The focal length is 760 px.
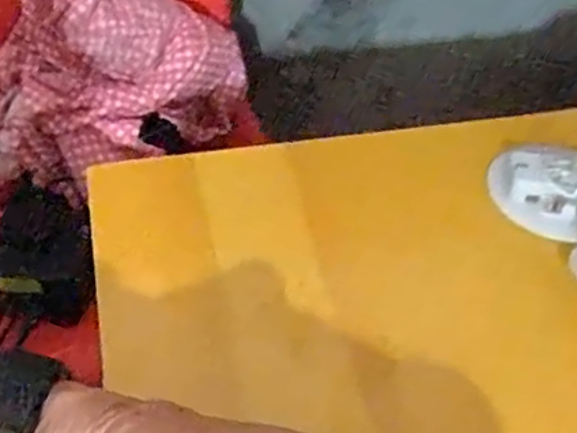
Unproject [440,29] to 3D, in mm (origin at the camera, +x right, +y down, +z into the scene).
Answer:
(177, -219, 903)

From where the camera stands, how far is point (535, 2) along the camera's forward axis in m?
0.874

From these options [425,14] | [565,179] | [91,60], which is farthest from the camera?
[425,14]

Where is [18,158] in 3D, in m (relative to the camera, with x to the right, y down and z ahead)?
(-0.209, -0.045, 0.571)

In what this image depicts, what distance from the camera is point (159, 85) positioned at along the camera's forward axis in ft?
1.845

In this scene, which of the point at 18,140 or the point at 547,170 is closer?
the point at 547,170

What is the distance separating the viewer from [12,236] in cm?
60.6

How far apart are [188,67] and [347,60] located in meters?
0.367

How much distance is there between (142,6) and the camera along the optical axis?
54.6 cm

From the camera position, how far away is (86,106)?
551mm

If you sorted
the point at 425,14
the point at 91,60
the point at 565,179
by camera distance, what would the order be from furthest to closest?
the point at 425,14, the point at 91,60, the point at 565,179

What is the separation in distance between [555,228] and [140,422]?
23.0 cm

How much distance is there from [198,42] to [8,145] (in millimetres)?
163

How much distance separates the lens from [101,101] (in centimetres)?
55.5

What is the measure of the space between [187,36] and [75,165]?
0.428 ft

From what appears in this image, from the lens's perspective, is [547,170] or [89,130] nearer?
[547,170]

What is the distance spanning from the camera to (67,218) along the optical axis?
1.954 ft

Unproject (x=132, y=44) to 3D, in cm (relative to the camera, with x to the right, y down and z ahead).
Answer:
(-11.2, -12.4, 53.9)

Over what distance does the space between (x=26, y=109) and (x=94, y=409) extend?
1.143 feet

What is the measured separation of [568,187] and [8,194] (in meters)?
0.420

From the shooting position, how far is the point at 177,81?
1.871ft

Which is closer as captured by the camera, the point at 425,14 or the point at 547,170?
the point at 547,170

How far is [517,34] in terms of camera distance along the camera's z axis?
900mm
